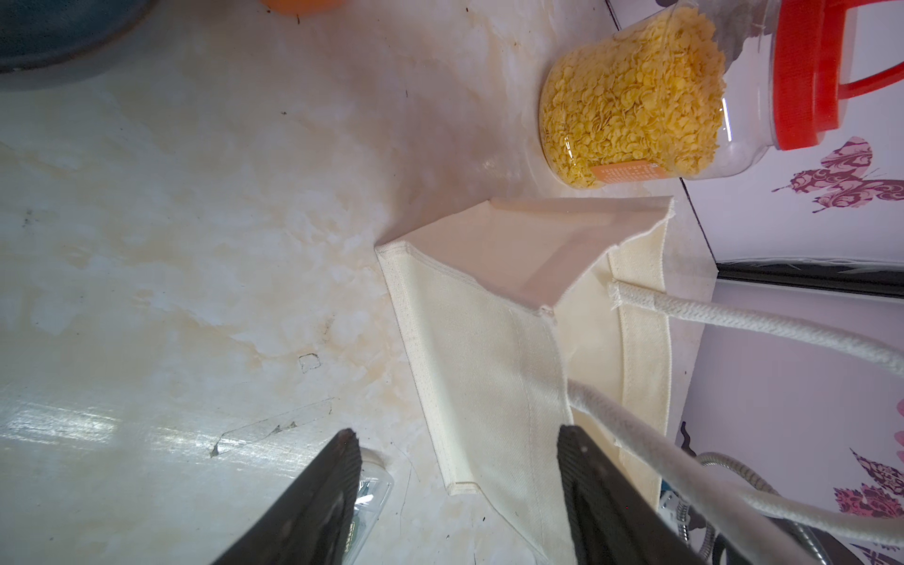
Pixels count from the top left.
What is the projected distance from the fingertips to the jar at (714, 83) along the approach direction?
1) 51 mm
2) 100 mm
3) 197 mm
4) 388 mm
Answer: 3) 197 mm
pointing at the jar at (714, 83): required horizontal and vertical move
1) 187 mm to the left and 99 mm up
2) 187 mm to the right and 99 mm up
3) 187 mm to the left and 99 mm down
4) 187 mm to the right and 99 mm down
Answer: 2) 187 mm to the right and 99 mm up
